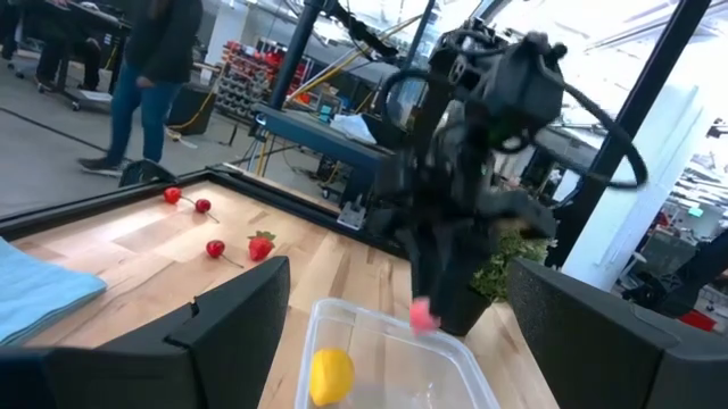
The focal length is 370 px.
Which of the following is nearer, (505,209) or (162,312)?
(505,209)

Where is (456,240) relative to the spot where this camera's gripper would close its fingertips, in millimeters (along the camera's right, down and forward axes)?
(63, 7, 194)

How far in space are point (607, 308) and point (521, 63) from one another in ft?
0.812

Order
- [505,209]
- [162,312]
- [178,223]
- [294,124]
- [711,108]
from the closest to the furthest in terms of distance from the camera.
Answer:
[505,209] → [162,312] → [178,223] → [294,124] → [711,108]

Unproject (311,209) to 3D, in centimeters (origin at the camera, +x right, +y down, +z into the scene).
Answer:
(-12.0, 0.3, 78.7)

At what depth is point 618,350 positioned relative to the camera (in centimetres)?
6.6

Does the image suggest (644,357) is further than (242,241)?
No

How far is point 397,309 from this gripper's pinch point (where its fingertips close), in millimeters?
461

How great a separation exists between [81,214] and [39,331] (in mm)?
217

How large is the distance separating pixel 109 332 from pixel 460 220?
0.311 meters

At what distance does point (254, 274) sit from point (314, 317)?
0.256 meters

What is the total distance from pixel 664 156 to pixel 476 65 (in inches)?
148.79

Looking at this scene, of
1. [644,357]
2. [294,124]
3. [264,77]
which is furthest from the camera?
[264,77]

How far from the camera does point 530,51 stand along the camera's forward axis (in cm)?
27.4

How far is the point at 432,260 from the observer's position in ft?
1.070

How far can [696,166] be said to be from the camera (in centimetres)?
351.8

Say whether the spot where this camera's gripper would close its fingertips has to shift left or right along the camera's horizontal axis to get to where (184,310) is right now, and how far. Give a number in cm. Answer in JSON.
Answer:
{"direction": "left", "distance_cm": 4.5}

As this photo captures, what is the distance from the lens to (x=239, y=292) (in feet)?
0.258

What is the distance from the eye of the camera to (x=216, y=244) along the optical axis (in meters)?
0.498

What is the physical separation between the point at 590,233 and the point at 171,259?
3.809 metres

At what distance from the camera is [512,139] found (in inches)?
11.76

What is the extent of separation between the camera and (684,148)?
3.120 m

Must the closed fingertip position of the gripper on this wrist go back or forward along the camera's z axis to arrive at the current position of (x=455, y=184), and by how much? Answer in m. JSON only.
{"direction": "forward", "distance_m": 0.189}

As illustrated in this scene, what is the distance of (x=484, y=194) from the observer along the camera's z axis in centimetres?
28.8

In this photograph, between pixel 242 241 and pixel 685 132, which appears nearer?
pixel 242 241

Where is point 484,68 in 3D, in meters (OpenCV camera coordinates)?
(0.106, -0.126, 0.332)

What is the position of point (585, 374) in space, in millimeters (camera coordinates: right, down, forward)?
(45, 34, 75)
